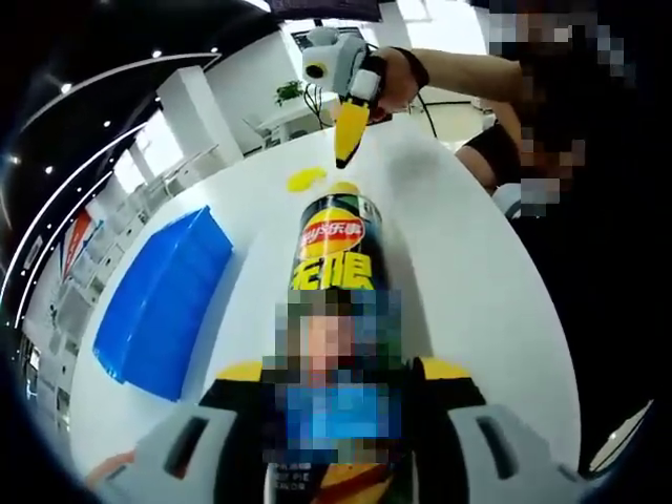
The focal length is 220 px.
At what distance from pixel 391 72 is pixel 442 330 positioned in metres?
0.274

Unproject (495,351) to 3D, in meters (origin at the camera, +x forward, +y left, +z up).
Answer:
(0.109, -0.100, -0.063)

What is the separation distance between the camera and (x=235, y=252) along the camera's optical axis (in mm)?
275

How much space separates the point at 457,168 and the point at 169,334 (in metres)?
0.400

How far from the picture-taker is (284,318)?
178 millimetres

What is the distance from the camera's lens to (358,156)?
0.374 meters

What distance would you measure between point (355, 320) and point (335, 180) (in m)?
0.281

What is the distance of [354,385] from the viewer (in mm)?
70

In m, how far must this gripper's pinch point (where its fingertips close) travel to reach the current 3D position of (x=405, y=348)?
0.047

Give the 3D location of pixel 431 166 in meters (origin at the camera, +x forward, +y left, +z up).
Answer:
(0.284, -0.128, 0.130)

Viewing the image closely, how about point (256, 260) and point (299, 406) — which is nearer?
point (299, 406)

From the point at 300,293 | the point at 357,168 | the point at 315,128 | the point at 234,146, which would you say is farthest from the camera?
the point at 234,146

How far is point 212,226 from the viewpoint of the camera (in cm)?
24.4

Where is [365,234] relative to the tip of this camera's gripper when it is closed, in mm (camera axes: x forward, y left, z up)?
(3, -16, 63)

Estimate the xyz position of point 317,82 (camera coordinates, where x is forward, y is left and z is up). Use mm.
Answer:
(211, 31, 216)

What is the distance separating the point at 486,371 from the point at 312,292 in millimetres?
119

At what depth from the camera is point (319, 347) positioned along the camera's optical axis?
0.264ft

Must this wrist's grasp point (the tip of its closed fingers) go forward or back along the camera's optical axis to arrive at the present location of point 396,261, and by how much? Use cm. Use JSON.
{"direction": "forward", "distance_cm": 6.3}

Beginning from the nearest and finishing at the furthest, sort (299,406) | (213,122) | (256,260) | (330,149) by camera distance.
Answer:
(299,406) < (256,260) < (330,149) < (213,122)

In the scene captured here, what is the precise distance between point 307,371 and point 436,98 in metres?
4.975

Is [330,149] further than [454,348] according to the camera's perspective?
Yes

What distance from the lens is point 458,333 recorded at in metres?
0.128

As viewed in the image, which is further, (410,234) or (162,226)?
(162,226)

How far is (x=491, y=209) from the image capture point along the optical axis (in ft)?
0.636

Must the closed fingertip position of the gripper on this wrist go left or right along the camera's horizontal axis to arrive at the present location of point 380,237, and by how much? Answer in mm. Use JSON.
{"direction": "right", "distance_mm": 26}

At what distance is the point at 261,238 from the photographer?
0.907 feet
